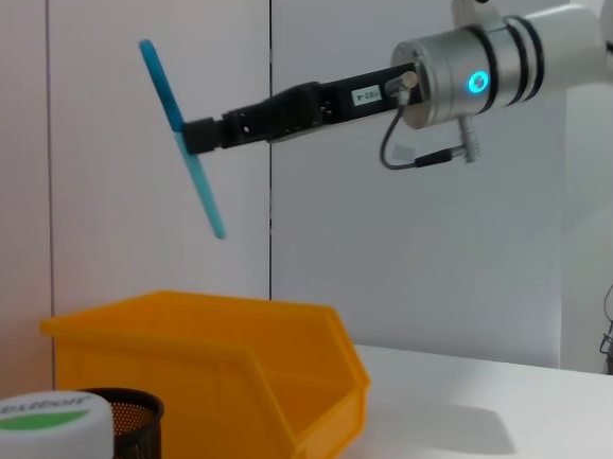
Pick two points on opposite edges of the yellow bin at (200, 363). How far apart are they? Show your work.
True size ≈ 23.8 cm
Opposite edges: (57, 377), (368, 377)
Apparent size = 368 − 57 = 311 px
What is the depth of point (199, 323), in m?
0.585
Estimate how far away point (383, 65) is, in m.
0.872
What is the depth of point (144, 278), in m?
0.679
